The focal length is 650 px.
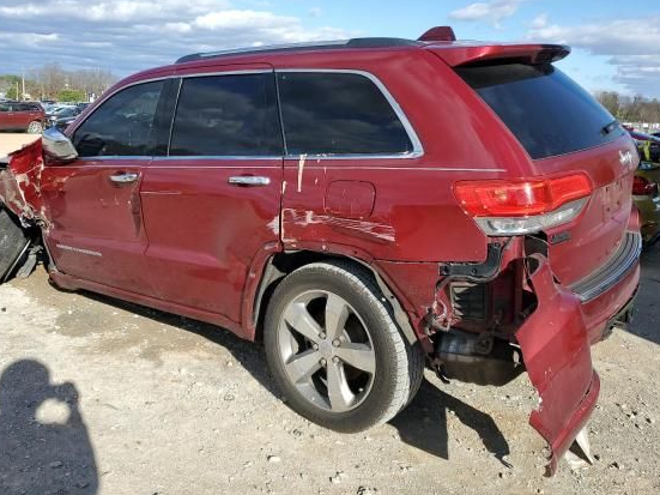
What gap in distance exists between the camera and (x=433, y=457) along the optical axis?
324cm

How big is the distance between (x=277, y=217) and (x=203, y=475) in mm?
1283

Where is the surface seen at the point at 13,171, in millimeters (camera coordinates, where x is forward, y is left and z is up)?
(4967, 2435, 581)

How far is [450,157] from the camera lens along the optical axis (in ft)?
9.36

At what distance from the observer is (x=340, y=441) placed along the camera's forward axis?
3349mm

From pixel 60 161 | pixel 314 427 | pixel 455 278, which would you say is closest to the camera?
pixel 455 278

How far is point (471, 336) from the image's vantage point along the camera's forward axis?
9.43 feet

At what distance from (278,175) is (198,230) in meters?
0.70

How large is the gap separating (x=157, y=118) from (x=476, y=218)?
225 cm

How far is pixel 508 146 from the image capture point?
281 centimetres

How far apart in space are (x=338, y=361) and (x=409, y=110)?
4.20 ft

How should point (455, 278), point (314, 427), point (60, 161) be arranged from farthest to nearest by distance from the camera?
point (60, 161) > point (314, 427) > point (455, 278)

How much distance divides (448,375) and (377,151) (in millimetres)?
1082

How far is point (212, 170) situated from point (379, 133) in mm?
1053

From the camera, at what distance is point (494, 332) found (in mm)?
2836

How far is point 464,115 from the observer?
2.88m

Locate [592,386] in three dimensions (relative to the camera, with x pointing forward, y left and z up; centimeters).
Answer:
(290, -115, -61)

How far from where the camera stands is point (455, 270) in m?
2.83

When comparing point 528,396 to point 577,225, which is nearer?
point 577,225

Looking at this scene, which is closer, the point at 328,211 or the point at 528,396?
the point at 328,211

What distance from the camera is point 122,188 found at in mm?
4187

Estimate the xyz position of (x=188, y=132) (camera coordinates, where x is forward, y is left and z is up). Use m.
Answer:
(3.89, 0.85, 0.69)

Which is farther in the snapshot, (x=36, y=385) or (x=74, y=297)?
(x=74, y=297)
